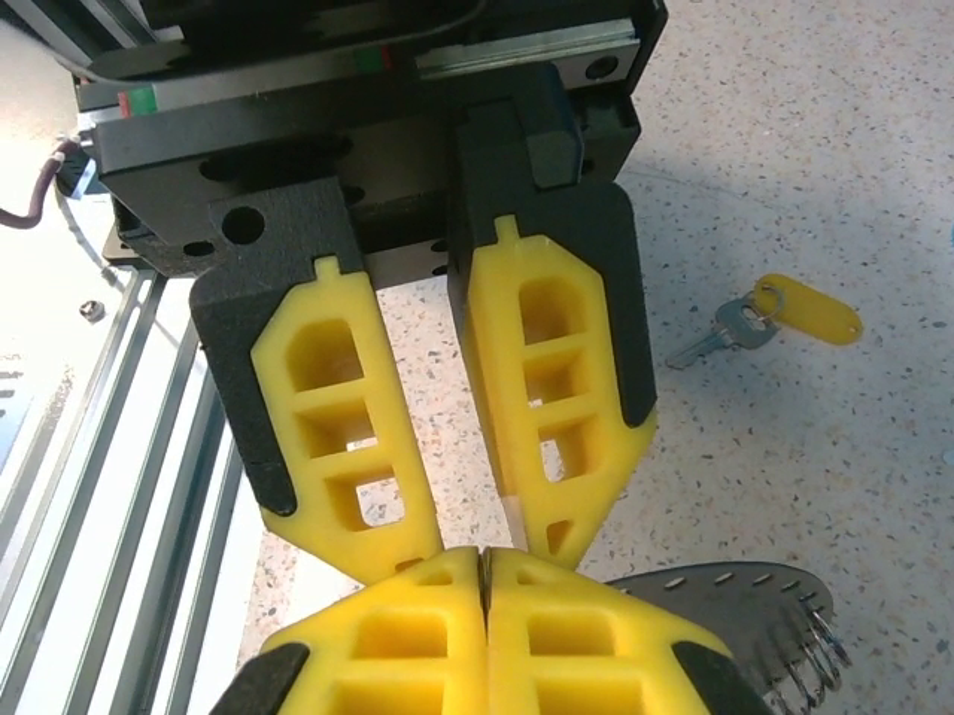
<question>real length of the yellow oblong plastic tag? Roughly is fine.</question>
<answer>5 cm</answer>
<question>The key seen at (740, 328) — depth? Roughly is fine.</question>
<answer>27 cm</answer>
